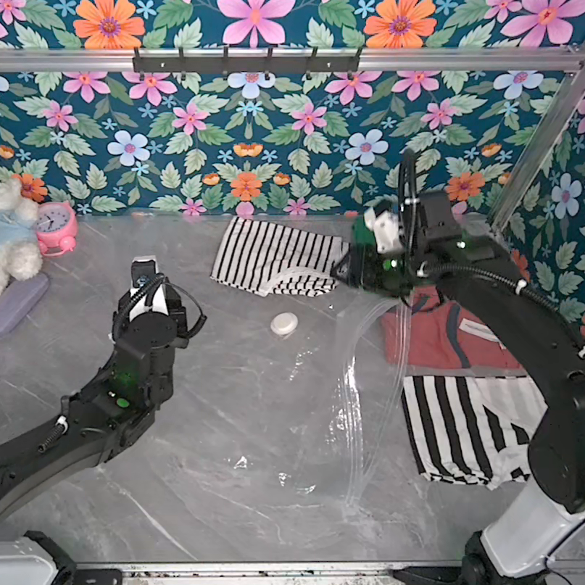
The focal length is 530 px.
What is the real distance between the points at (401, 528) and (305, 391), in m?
0.261
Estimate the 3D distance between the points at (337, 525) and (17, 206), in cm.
83.7
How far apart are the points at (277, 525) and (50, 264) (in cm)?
68.9
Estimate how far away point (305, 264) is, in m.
1.101
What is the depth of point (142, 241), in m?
1.185
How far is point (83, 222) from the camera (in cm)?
124.3
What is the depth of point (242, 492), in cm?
84.8
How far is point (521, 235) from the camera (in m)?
1.191
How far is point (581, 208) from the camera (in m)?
0.999
